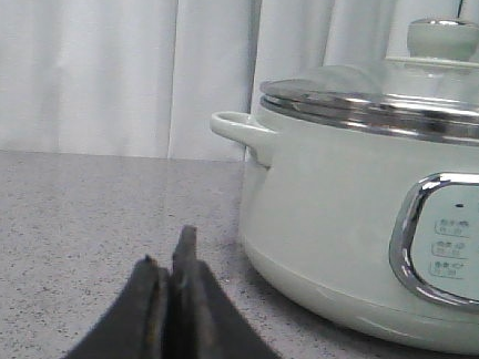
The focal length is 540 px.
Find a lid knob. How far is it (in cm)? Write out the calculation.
Location: (434, 38)
Edges: (443, 57), (444, 18)
Size in the image = √((444 - 443)² + (57 - 18)²) = 39 px
Actual size ≈ 2.5 cm
Distance = focal length · actual size / size in the image = 540 · 2.5 / 39 = 34.6 cm
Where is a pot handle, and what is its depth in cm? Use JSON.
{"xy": [241, 127], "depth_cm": 35.7}
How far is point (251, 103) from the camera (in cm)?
78.7
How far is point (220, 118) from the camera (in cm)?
39.5
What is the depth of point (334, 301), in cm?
32.2
